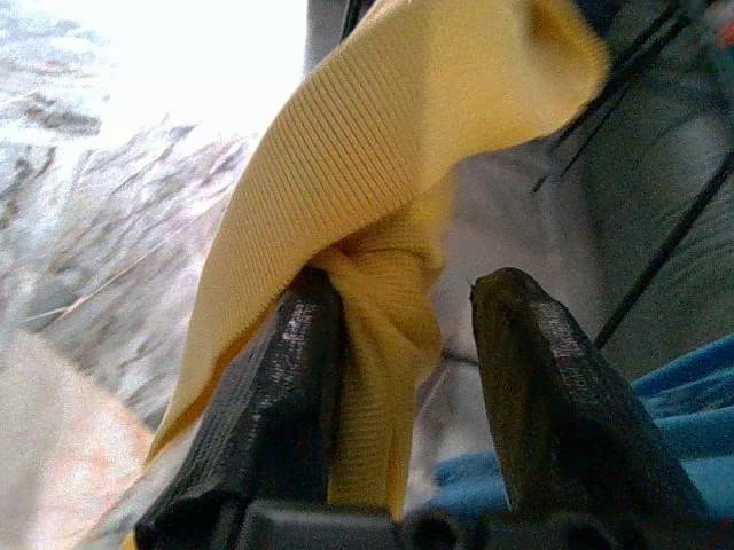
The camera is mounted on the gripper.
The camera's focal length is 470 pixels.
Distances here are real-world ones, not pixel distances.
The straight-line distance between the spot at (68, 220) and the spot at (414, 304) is 1.010 metres.
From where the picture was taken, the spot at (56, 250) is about 0.862 metres away.
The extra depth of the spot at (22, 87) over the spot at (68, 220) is 0.178 metres.
